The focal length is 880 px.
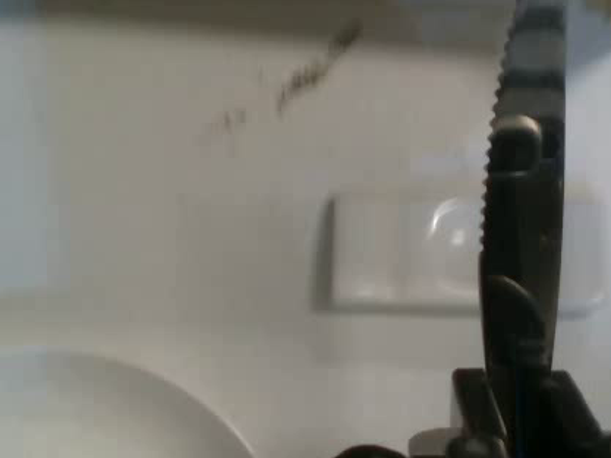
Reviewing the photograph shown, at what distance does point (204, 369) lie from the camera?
0.322m

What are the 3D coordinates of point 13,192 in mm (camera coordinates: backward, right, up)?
(-328, -104, 13)

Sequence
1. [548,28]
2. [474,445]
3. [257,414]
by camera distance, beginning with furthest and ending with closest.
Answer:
1. [257,414]
2. [548,28]
3. [474,445]

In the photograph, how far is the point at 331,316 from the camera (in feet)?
1.062

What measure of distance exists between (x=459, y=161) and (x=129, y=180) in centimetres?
12.1

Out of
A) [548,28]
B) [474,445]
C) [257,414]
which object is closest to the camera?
[474,445]

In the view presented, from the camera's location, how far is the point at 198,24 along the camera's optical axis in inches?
13.10

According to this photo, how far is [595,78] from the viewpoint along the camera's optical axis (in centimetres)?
33.1

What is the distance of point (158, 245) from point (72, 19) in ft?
0.287

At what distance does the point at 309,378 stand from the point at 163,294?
61 mm

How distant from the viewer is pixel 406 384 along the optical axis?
1.056ft

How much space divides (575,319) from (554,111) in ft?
0.543

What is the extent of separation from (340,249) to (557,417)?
166 mm

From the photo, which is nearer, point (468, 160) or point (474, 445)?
point (474, 445)

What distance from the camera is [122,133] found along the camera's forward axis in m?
0.329

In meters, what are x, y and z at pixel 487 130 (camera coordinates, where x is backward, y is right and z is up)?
(-0.329, 0.068, 0.037)

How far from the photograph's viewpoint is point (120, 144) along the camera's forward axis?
1.080ft

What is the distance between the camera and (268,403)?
1.053 ft

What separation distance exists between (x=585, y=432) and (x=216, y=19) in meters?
0.233

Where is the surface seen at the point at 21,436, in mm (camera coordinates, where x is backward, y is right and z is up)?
(-317, -100, -74)

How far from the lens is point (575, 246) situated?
1.027 ft

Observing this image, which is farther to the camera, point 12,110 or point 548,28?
point 12,110

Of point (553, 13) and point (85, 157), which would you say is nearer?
point (553, 13)
